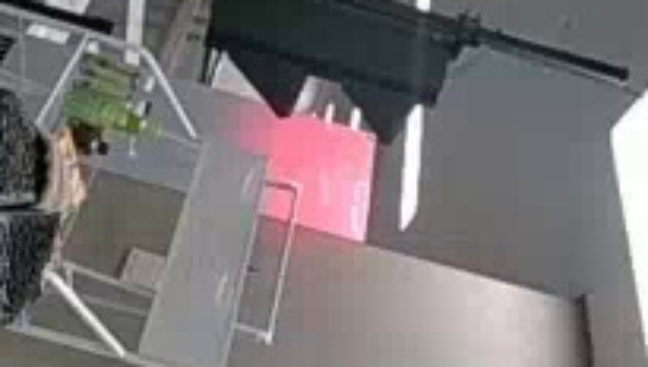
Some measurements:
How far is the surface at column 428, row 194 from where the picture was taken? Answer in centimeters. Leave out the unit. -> 495.9
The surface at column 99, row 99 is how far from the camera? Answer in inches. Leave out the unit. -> 66.0
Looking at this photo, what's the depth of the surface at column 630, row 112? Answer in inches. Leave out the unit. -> 99.9
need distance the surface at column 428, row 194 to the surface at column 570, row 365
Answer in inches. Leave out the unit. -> 104.5
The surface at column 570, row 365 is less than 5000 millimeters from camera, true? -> yes
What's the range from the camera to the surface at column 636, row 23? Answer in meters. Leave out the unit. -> 2.787
